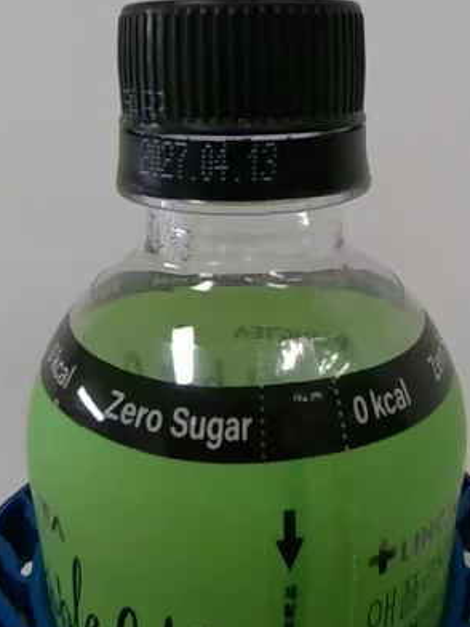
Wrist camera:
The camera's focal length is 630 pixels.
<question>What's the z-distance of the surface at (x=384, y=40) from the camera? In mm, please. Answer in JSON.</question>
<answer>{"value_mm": 311}</answer>
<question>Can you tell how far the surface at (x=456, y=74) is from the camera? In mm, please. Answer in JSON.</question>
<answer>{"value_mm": 306}</answer>
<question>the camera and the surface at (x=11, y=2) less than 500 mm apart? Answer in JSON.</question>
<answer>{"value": true}</answer>
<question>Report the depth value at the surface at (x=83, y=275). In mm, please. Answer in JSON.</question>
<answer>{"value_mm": 398}</answer>
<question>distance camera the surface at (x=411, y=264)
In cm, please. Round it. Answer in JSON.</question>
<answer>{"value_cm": 34}</answer>
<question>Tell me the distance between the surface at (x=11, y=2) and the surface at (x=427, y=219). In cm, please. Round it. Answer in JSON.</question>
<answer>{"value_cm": 28}</answer>
